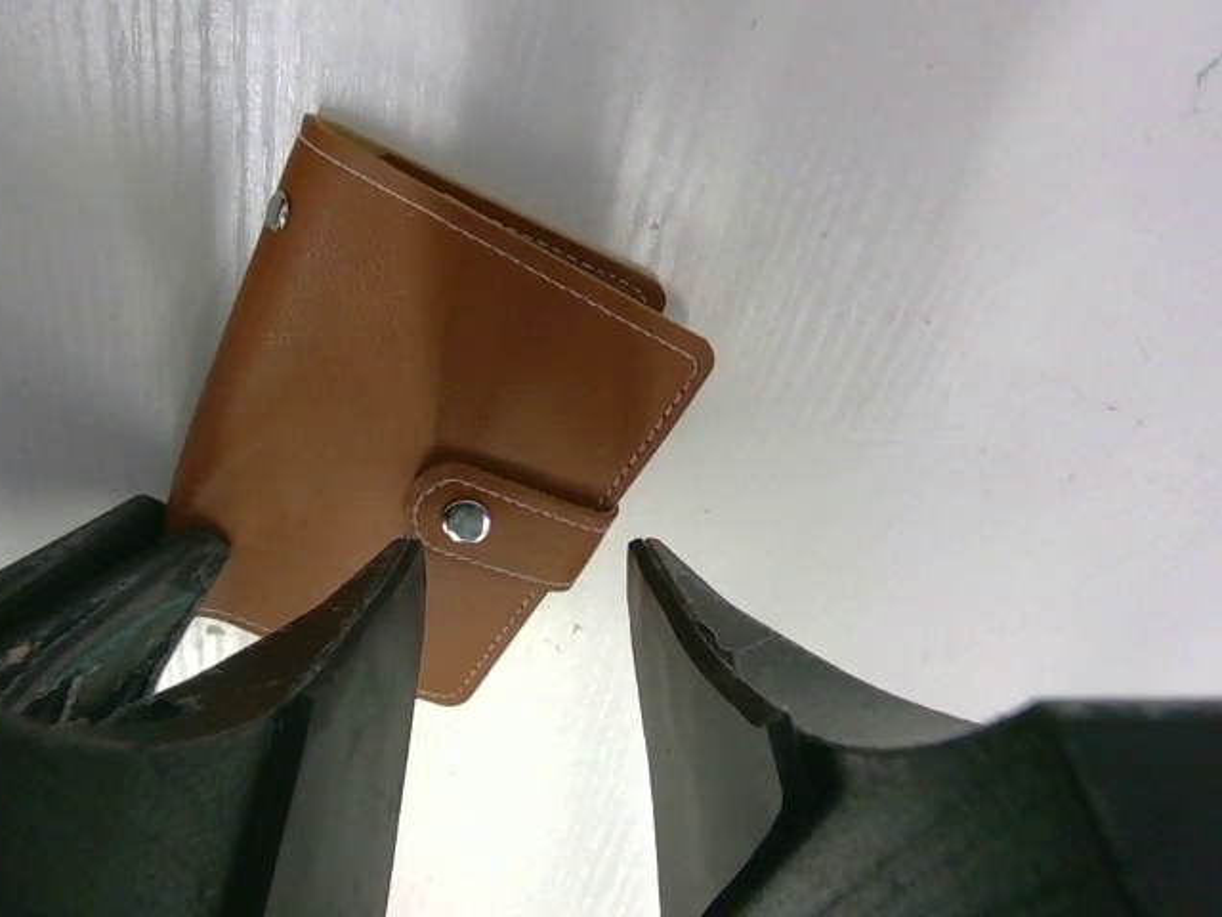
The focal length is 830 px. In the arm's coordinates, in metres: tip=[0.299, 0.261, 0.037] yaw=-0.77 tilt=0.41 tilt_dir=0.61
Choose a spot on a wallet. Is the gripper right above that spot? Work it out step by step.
Wallet: at (455, 381)
Going straight down, the gripper lands at: (518, 517)
Error right in the picture ≈ -0.012 m
Error up in the picture ≈ 0.028 m
Picture right, in the arm's axes = (cos(yaw), sin(yaw)) = (cos(-0.77), sin(-0.77)) = (0.718, -0.696)
Picture up, in the arm's axes = (-sin(yaw), cos(yaw)) = (0.696, 0.718)
Move = error right · picture right + error up · picture up = -0.012 · (0.718, -0.696) + 0.028 · (0.696, 0.718) = (0.011, 0.028) m
New position = tip + move = (0.299, 0.261) + (0.011, 0.028) = (0.310, 0.289) m
Length of the move = √(0.011² + 0.028²) = 0.030 m
Lined up (within 0.02 m)? 0.030 ≥ 0.02, so no
